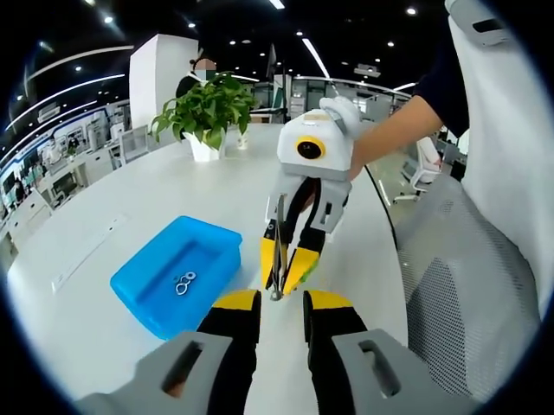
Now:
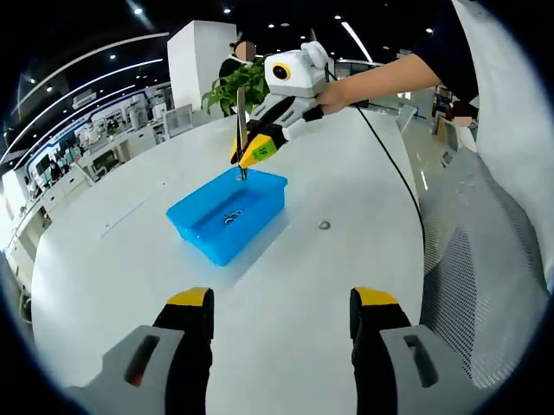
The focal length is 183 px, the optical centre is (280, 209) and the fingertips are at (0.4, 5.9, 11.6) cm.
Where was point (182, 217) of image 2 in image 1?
[127, 285]
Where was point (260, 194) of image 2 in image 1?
[212, 251]
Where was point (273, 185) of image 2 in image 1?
[227, 241]
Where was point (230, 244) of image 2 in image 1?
[181, 319]
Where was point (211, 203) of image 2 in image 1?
[159, 262]
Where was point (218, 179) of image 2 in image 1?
[163, 233]
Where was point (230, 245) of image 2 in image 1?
[181, 319]
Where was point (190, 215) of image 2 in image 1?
[135, 282]
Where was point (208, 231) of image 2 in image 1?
[156, 303]
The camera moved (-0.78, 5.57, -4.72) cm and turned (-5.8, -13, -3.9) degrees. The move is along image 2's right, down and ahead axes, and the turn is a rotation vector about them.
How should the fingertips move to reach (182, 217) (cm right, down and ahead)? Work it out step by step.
In image 1: (127, 285)
Lens distortion: too large to triangulate
Estimated depth ≈ 26.8 cm
Right of the camera ≈ -16.0 cm
Down from the camera ≈ 1.4 cm
From the fingertips = (right, down, depth) − fingertips = (-16.0, 1.4, 26.8) − (0.4, 5.9, 11.6) = (-16.4, -4.5, 15.2) cm
Would closing now pinch that exact spot? no
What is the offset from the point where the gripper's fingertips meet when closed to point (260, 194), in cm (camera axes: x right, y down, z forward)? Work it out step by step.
In image 1: (212, 251)
Lens distortion: small
Corrected for the turn = (212, 251) rotated by (5.8, 13, 3.9) degrees = (255, 227)
Shift in y = 227 − 194 = 33 px
Pixels from centre = 227 − 209 = 18 px
Depth = (focal length × move down − pixels from centre × move ahead) / shift = (183 × 5.57 − 18 × (-4.72)) / 33 = (1019.31 − (-84.96)) / 33 = 1104.27 / 33 = 33.5 cm
Right of the camera = (x − centre x) × depth / focal length = (260 − 280) × 33.5 / 183 = -3.7 cm
Down from the camera = (y − centre y) × depth / focal length = (194 − 209) × 33.5 / 183 = -2.7 cm
From the fingertips = (right, down, depth) − fingertips = (-3.7, -2.7, 33.5) − (0.4, 5.9, 11.6) = (-4.1, -8.6, 21.9) cm
Would closing now pinch that exact spot? no
